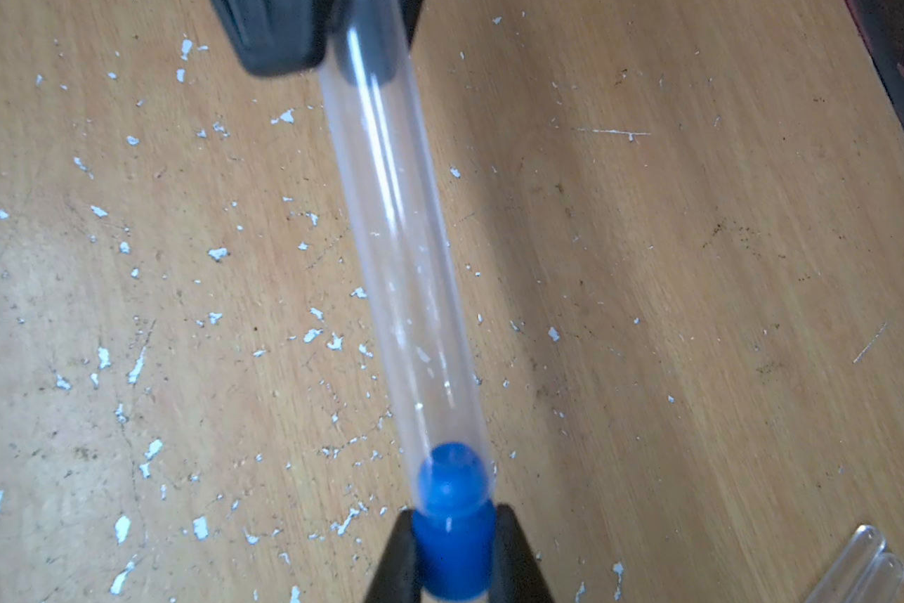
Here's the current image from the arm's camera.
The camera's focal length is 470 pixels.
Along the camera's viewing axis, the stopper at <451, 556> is 8 cm out.
